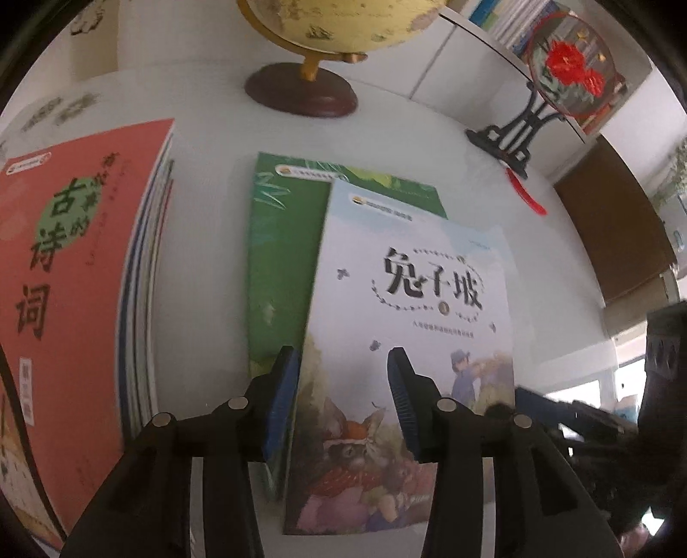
the green book located at x=279, y=257 depth estimate: 0.15 metres.
3D distance between the green book located at x=279, y=257 and the light-blue picture book located at x=408, y=279: 0.08 metres.
farthest of the black stand located at x=502, y=142 and the light-blue picture book located at x=408, y=279: The black stand.
far object the globe located at x=300, y=86 vs the surface at x=487, y=146: The surface at x=487, y=146.
estimated depth of the surface at x=419, y=311: 0.16 metres.
